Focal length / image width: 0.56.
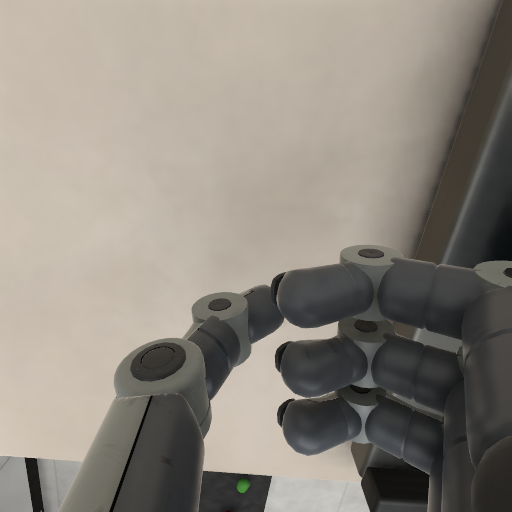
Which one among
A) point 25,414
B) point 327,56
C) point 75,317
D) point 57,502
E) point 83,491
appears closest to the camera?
point 83,491

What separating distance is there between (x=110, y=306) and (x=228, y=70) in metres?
0.199

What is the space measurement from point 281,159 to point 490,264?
15.0 centimetres

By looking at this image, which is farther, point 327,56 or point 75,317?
point 75,317

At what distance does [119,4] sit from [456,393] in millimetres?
256

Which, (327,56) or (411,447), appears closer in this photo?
(411,447)

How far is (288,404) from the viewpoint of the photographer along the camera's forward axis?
0.414ft

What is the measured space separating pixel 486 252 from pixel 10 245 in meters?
0.344

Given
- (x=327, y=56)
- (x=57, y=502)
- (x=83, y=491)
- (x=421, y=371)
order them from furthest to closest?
(x=57, y=502) → (x=327, y=56) → (x=421, y=371) → (x=83, y=491)

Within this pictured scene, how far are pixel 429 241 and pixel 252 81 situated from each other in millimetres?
166

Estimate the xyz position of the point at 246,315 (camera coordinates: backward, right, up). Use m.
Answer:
(-0.132, -0.004, -0.026)

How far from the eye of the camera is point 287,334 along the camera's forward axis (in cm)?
25.9

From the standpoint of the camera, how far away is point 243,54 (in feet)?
0.619

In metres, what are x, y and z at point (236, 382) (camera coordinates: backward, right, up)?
(-0.275, -0.018, -0.117)

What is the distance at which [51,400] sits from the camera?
0.277 meters

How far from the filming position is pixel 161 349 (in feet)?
0.333

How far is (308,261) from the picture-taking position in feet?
0.777

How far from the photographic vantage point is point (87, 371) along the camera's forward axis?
26.7 centimetres

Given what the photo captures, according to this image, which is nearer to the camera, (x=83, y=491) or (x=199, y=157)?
(x=83, y=491)

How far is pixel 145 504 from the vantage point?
0.060 m

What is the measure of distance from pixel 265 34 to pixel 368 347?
192 mm

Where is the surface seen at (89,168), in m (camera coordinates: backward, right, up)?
(-0.209, -0.117, 0.062)

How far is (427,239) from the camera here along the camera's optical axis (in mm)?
218
